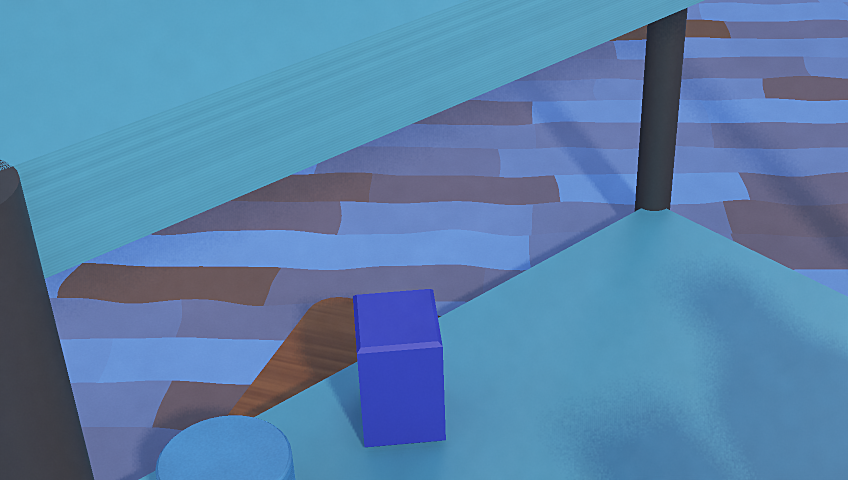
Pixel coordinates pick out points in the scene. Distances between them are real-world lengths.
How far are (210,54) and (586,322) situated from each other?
331 millimetres

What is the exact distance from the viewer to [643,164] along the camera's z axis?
0.535 metres

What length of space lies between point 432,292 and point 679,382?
0.098 m

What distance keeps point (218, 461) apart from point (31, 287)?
0.832 feet

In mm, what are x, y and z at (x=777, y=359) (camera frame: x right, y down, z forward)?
(131, 44, 454)

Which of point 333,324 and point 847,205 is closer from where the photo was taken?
point 333,324

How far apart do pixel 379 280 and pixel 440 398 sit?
13.2 centimetres

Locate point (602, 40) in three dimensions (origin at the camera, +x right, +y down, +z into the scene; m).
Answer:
(0.029, -0.033, 0.202)

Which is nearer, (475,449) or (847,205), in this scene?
(475,449)

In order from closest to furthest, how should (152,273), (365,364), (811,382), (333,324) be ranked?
1. (365,364)
2. (811,382)
3. (333,324)
4. (152,273)

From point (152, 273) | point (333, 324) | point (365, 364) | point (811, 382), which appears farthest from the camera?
point (152, 273)

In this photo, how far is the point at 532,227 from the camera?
56.7 centimetres

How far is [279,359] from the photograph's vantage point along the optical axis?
49.0cm

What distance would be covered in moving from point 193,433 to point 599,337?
0.161 metres

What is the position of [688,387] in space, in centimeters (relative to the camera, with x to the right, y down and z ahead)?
(9.6, 5.3, 44.2)

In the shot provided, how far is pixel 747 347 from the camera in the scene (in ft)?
1.510

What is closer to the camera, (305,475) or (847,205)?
(305,475)

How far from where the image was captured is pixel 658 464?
1.343 feet

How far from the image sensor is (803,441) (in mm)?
416

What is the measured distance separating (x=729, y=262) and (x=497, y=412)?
136mm

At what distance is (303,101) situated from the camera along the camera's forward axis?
0.165m

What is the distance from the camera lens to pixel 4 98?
155 millimetres

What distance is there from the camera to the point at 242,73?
6.27 inches
